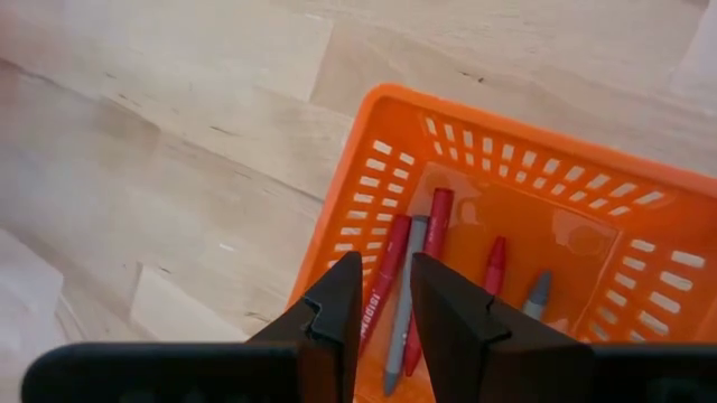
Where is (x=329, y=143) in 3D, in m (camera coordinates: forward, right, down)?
(0.194, -0.014, -0.033)

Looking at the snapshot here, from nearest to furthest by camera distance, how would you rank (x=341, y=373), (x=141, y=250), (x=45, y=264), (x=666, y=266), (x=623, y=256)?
(x=341, y=373) → (x=666, y=266) → (x=623, y=256) → (x=141, y=250) → (x=45, y=264)

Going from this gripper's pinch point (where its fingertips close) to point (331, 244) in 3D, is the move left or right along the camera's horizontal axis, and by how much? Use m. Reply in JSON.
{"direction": "left", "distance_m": 0.020}

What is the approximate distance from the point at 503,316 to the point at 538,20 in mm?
144

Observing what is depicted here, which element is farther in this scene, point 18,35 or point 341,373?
point 18,35

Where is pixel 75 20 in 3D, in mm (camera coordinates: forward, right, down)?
(282, -221, -145)

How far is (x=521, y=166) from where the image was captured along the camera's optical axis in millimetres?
130

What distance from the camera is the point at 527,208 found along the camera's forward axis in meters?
0.155

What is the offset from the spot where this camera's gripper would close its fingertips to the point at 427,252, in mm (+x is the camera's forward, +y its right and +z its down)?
(57, 22, 3)

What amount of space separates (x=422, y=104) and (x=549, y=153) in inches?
1.63

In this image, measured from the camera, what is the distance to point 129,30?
258 mm

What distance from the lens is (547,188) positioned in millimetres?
142

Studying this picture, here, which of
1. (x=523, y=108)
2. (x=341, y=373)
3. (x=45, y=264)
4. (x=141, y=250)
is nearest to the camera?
(x=341, y=373)

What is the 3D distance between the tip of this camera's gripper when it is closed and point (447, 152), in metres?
0.069

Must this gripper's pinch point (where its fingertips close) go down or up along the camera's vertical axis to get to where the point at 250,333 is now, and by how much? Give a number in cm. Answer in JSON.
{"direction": "down", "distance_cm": 5.7}

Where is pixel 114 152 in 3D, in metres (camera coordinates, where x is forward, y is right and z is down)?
(0.262, -0.176, -0.038)

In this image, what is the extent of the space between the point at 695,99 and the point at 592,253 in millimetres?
68

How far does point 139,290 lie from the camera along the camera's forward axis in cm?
25.0

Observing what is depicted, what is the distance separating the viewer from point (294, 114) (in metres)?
0.203

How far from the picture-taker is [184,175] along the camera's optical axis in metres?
0.235

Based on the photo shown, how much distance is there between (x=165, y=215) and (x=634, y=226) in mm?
255

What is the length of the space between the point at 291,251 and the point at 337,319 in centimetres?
14.1

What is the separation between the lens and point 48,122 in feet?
0.966

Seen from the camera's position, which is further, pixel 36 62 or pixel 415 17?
pixel 36 62

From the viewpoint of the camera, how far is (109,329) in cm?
26.2

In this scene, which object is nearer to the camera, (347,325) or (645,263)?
(347,325)
